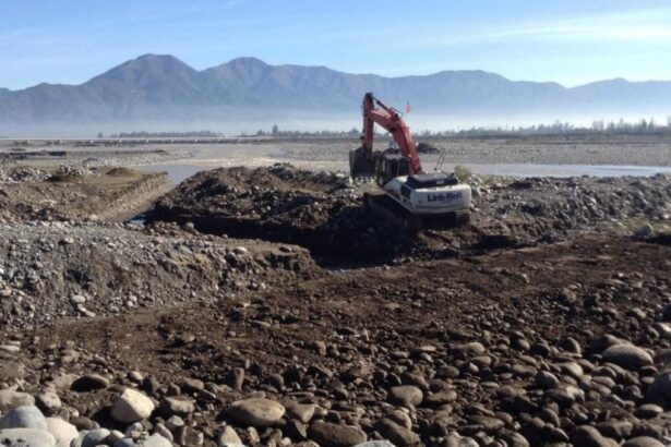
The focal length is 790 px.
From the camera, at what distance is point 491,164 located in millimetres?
56250

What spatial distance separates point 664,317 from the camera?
12.9m

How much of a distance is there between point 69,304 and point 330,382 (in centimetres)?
510

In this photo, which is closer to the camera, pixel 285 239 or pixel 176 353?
pixel 176 353

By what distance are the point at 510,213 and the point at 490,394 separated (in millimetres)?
12656

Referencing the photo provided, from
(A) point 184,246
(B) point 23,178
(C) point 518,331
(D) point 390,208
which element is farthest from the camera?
(B) point 23,178

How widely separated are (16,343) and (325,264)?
9335 mm

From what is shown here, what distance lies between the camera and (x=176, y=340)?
11.1 meters

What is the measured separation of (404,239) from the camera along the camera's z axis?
19250mm

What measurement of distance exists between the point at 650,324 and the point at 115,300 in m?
8.64

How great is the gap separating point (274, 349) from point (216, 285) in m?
3.91

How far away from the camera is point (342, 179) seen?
88.7ft

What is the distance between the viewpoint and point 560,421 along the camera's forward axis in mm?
8719

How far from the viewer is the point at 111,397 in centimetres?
872

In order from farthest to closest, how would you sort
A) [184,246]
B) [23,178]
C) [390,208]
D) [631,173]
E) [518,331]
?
[631,173] → [23,178] → [390,208] → [184,246] → [518,331]

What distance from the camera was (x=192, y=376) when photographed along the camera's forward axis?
980 centimetres

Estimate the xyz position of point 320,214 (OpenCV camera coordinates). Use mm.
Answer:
(-417, -253, 21484)

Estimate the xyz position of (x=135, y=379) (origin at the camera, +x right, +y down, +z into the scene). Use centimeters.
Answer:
(-239, 187, 943)

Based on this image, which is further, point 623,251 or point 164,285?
point 623,251

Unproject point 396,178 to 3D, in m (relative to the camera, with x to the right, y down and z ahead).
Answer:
(1.59, -1.17, 20.44)

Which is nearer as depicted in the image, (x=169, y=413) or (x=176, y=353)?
(x=169, y=413)

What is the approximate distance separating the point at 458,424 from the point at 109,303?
6.66m

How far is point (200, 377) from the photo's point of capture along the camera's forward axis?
386 inches
